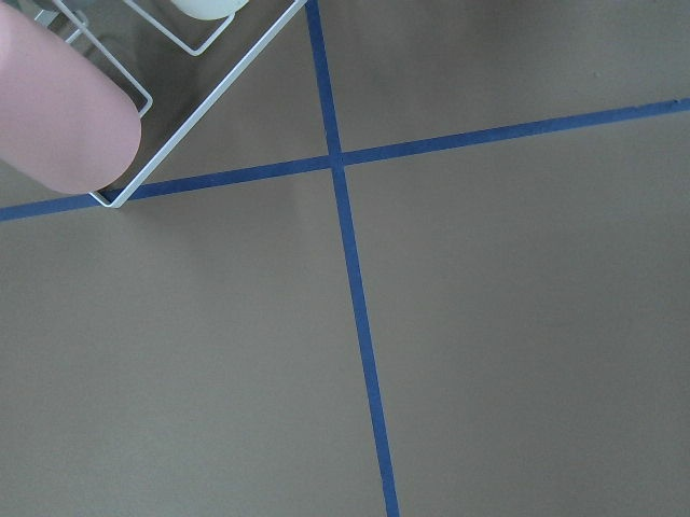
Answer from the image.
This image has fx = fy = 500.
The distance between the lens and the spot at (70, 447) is 393 millimeters.
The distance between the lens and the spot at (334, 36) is 379 millimeters.
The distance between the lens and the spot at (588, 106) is 384 millimeters.
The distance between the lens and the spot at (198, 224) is 385 millimeters.
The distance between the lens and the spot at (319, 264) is 388 millimeters.
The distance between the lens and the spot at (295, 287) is 389 millimeters.
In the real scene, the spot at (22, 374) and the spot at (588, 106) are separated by 485 millimeters, point to point.
